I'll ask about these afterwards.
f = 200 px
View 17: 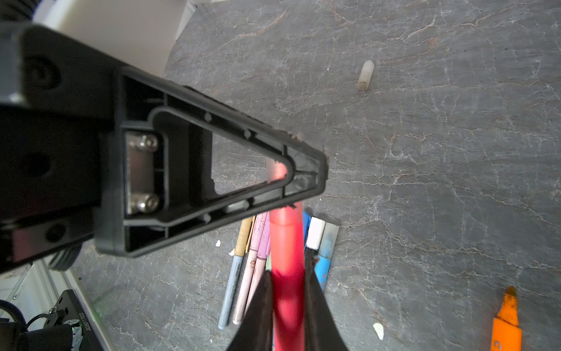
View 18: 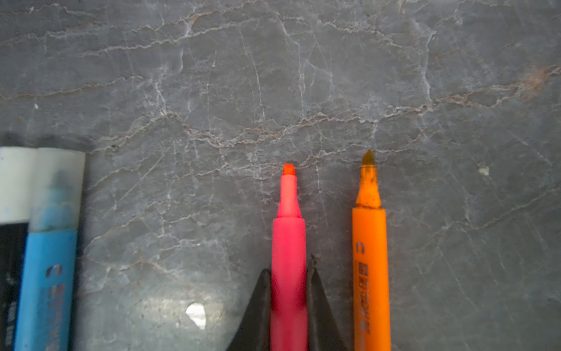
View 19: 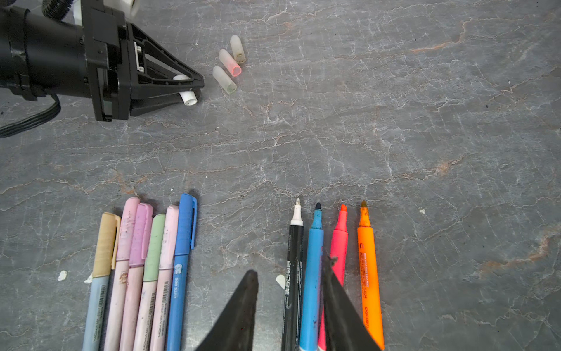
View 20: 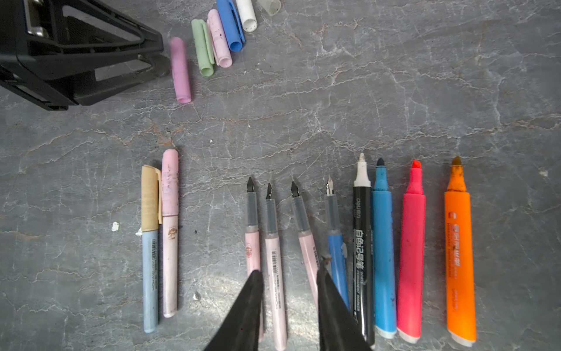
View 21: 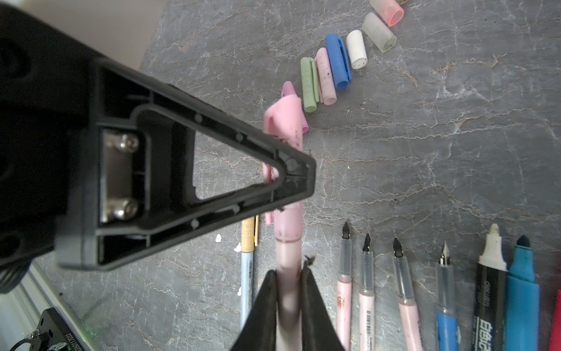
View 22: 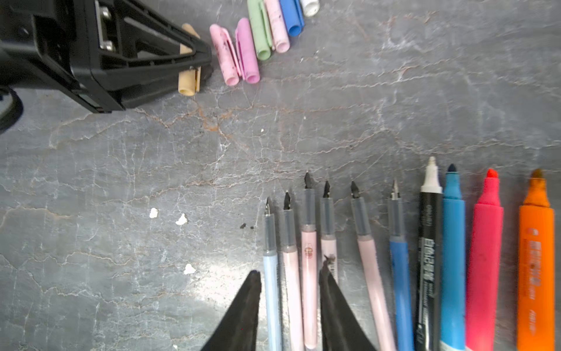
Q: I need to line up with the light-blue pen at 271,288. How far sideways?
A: Left 1.2 cm.
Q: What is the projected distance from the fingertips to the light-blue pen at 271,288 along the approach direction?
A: 3.8 cm.
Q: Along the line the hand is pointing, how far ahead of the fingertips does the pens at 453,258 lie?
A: 3.7 cm.
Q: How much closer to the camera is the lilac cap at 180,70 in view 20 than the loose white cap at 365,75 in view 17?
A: 7.2 cm.
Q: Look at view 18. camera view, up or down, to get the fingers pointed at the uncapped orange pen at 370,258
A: Up.
